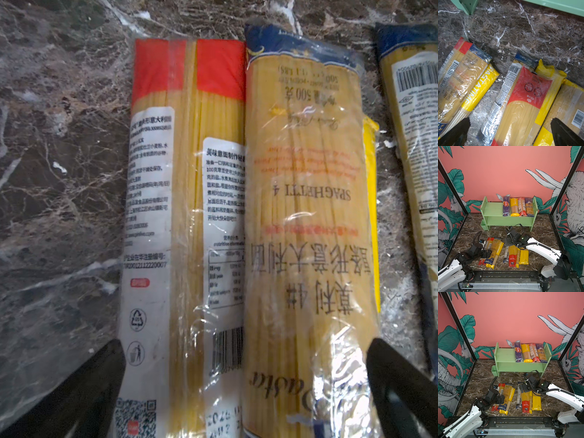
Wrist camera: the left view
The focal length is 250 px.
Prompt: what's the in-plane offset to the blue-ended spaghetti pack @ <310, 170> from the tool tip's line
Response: 38 millimetres to the right and 45 millimetres up

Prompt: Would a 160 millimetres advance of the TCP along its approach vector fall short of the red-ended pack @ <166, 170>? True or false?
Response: false

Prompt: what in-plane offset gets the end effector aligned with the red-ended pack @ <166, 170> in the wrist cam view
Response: 43 millimetres to the left and 43 millimetres up

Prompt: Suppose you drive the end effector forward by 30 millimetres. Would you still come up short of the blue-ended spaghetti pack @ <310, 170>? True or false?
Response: true

